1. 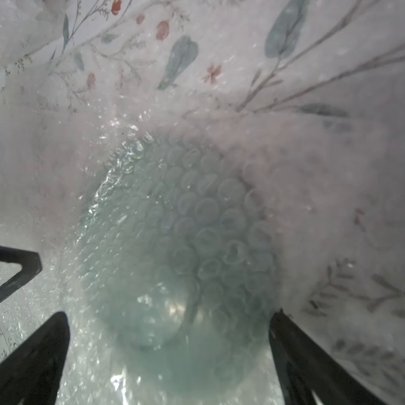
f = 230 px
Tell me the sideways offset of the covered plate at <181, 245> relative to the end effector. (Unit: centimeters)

0.7 to the right

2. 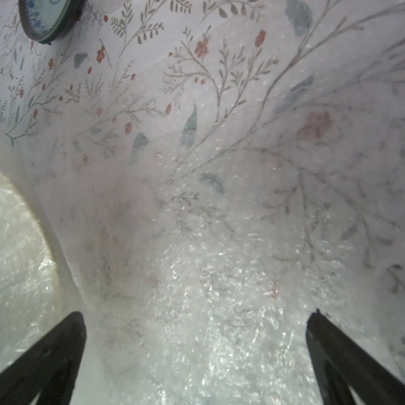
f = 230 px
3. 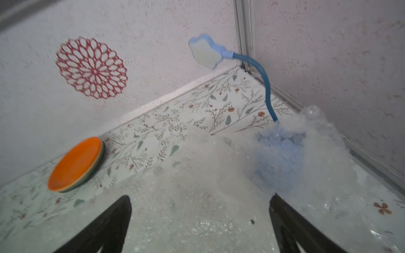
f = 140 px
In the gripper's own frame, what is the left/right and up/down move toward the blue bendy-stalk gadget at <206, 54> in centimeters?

0.6 to the right and 8.2 up

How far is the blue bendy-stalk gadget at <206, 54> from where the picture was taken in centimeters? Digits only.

19.3

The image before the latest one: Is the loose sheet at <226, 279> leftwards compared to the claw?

no

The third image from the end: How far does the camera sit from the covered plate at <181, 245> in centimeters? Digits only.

14.1

